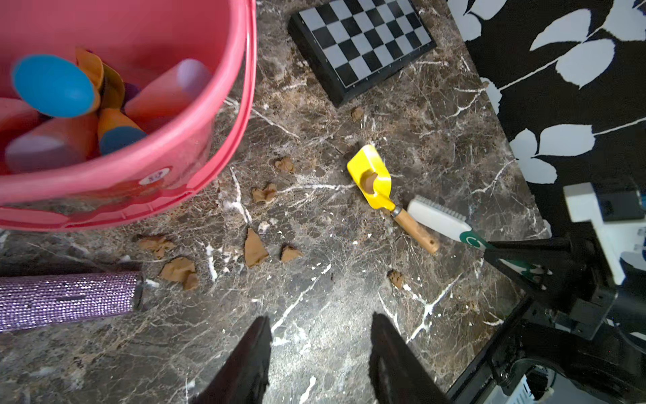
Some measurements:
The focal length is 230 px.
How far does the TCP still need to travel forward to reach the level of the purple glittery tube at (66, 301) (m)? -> 0.07 m
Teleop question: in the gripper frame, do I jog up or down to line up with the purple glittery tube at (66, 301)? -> Down
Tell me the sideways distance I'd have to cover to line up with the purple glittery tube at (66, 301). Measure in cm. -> Left: 21 cm
